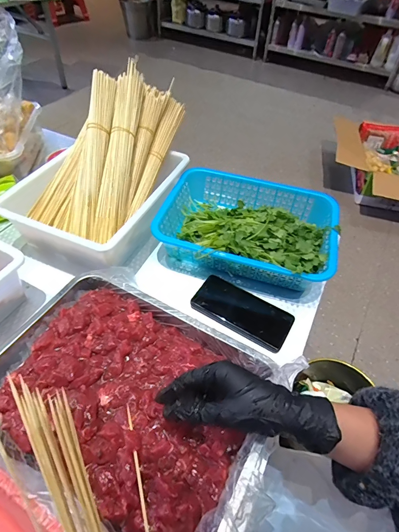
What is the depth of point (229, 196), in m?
0.57
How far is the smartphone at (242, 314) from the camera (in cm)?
52.5
